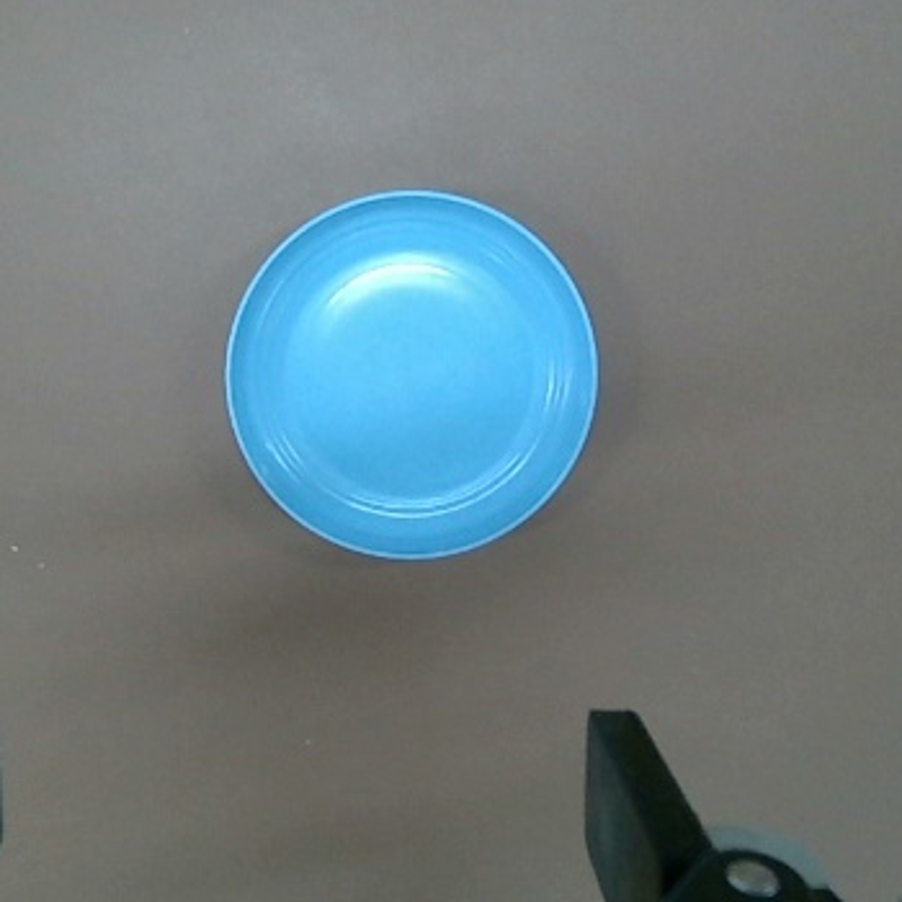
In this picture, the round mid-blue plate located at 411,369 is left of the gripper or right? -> I'd say right.
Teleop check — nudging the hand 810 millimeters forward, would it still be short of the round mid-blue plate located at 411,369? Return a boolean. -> false
